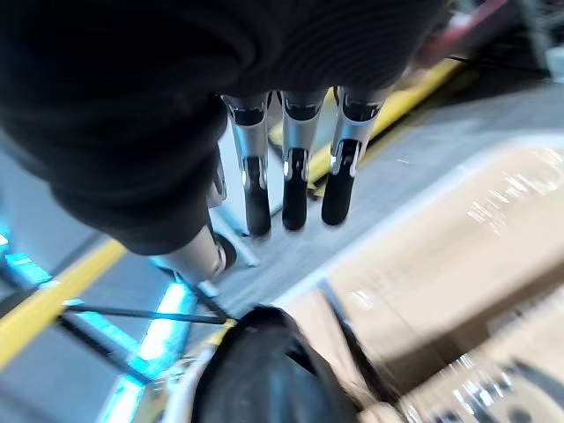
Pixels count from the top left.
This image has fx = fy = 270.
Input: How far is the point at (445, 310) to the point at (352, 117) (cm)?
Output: 14.2 cm
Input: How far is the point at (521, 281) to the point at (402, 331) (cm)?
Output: 7.7 cm
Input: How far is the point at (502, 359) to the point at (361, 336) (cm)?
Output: 8.3 cm
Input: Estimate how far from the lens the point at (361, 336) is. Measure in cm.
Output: 19.2 cm
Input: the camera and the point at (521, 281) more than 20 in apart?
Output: no
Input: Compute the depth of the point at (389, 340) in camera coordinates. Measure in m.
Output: 0.178 m
